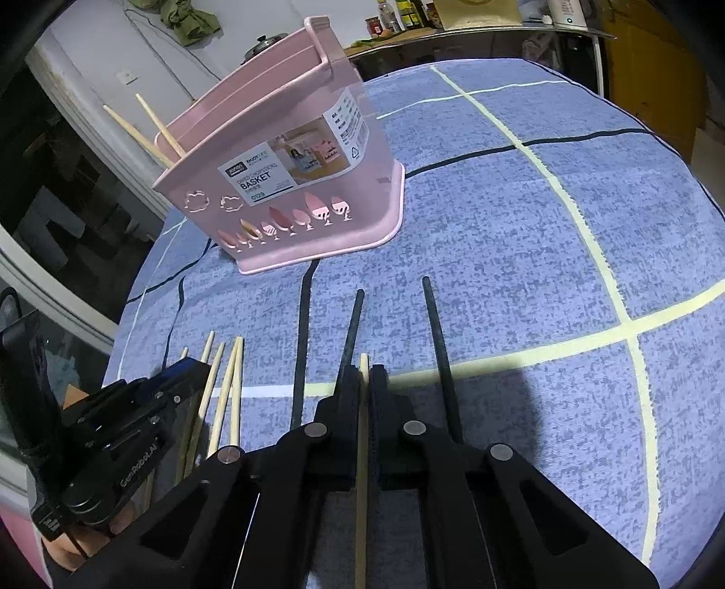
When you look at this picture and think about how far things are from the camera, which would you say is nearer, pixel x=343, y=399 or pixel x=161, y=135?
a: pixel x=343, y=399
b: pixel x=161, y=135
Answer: a
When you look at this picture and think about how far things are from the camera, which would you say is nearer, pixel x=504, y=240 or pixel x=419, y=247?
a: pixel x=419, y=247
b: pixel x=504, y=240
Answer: b
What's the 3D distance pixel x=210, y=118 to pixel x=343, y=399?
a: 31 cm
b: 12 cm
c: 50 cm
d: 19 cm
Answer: d
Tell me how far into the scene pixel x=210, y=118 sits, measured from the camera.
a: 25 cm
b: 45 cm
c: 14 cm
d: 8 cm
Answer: c
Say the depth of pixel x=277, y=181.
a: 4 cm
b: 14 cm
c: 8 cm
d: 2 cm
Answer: b
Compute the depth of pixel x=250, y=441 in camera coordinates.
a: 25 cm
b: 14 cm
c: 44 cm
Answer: b
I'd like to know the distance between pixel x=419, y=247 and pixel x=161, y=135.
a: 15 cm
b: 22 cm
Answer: b
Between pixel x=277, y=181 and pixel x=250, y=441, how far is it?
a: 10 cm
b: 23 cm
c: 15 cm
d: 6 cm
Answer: c
